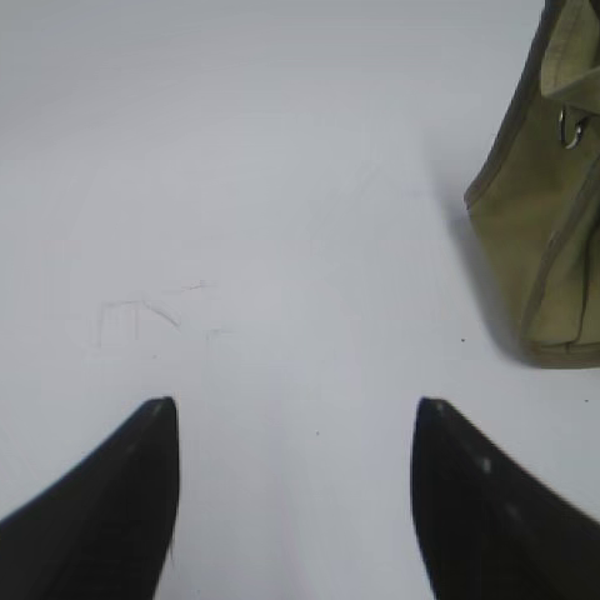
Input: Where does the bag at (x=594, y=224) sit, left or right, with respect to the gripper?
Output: right
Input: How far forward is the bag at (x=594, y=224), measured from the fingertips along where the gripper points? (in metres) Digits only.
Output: 0.245
